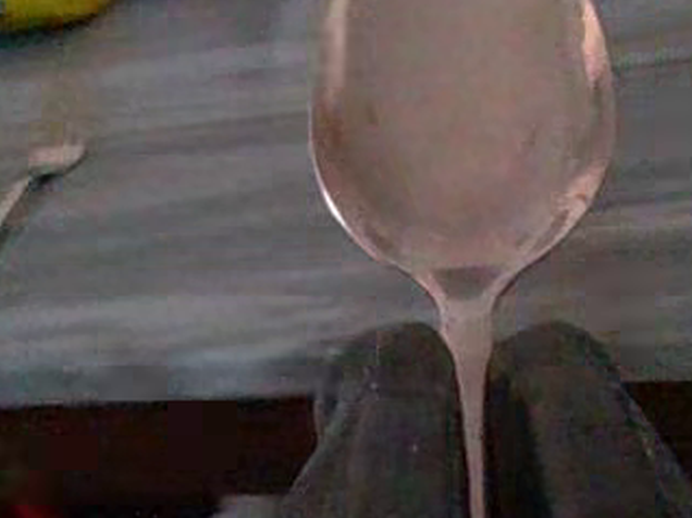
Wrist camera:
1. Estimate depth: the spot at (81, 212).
38.7 cm
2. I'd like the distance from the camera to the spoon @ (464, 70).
12.1 cm
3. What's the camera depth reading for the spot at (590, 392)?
7.6 cm
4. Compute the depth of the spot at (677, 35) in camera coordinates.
50.6 cm
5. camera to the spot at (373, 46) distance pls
12.4 cm
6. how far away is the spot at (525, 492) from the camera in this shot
6.9 cm
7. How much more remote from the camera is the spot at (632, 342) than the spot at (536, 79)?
14.0 cm
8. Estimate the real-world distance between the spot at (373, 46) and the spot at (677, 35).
43.6 cm
